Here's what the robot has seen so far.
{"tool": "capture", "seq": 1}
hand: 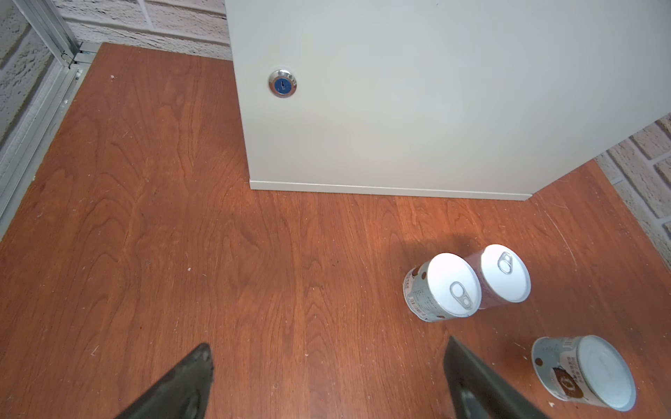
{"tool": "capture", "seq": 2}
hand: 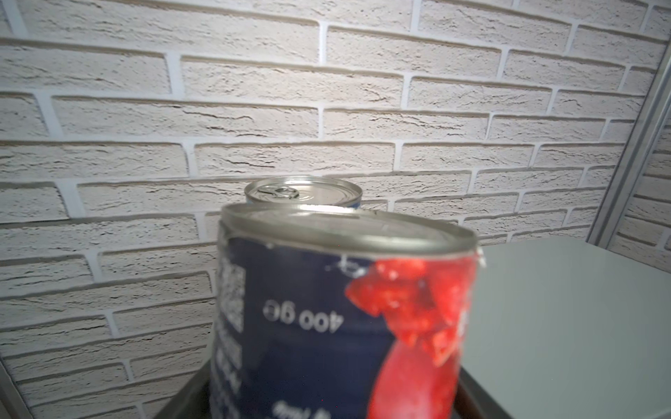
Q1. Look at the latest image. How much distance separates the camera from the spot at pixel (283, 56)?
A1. 12.1 in from the camera.

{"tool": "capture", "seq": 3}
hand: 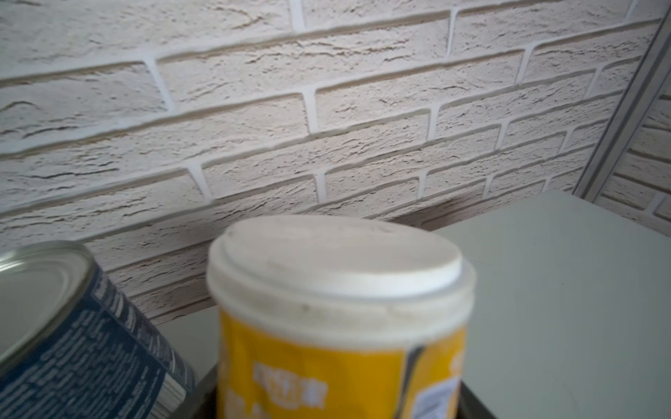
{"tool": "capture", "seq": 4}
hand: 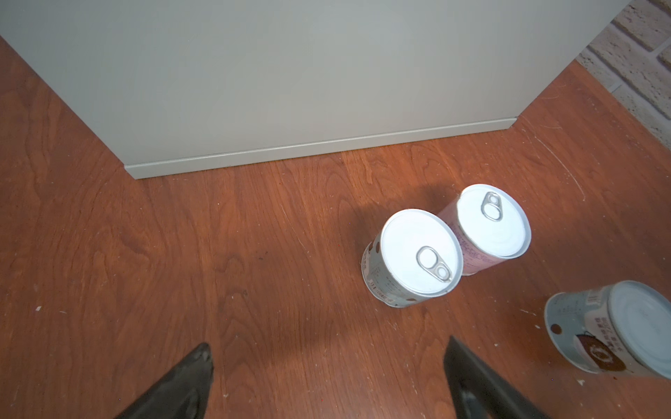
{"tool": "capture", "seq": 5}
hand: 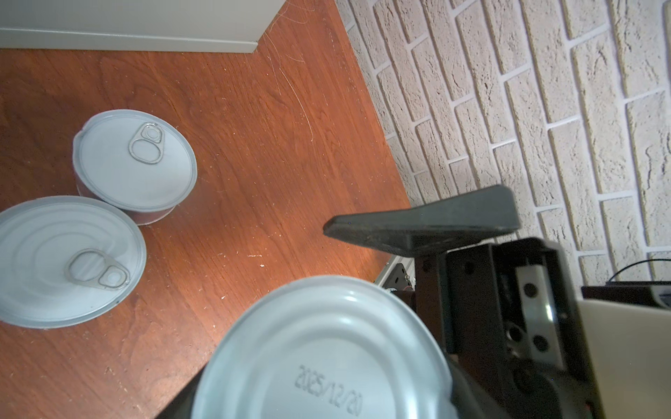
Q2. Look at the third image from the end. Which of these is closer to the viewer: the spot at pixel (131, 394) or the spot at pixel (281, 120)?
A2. The spot at pixel (131, 394) is closer to the camera.

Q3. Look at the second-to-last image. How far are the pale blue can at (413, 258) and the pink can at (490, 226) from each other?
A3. The distance is about 3.5 in.

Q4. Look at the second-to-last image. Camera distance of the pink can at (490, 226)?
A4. Roughly 9.0 in.

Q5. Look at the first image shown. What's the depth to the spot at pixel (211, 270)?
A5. It's 12.1 in away.

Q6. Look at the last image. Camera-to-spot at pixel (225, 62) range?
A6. The camera is 12.2 in from the spot at pixel (225, 62).

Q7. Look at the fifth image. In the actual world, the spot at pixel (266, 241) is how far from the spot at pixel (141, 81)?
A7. Close to 8.2 in.

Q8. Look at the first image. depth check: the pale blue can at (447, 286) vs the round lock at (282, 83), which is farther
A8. My answer is the pale blue can.

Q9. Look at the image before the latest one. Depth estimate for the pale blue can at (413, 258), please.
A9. Somewhere near 8.0 in.

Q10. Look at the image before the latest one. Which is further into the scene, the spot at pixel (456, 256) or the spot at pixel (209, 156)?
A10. That would be the spot at pixel (209, 156).

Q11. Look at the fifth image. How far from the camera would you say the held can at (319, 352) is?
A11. Around 2.8 in.

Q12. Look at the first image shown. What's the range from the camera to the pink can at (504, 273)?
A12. 12.7 in, roughly.

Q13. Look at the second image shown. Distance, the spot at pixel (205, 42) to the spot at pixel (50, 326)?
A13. I'd say 17.3 in.

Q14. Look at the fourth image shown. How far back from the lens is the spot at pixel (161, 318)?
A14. 8.4 in.

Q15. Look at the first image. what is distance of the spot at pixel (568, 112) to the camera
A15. That's 11.3 in.

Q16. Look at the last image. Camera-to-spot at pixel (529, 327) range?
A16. 4.0 in.

